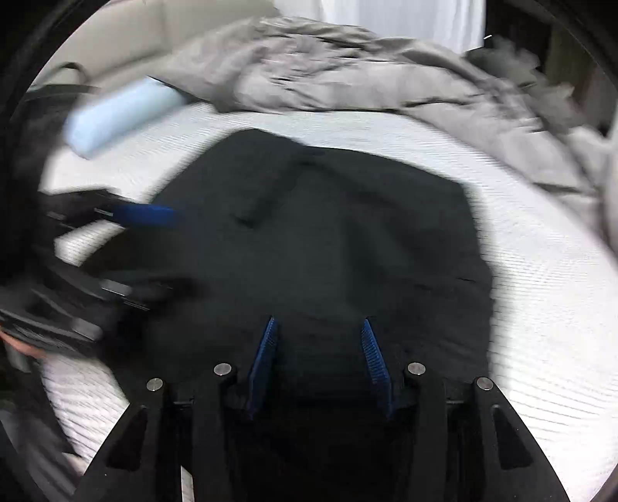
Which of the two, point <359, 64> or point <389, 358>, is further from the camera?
point <359, 64>

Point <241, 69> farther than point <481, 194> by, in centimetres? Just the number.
16.4

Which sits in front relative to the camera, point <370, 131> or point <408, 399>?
point <408, 399>

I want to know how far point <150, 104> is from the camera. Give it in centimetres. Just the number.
45.4

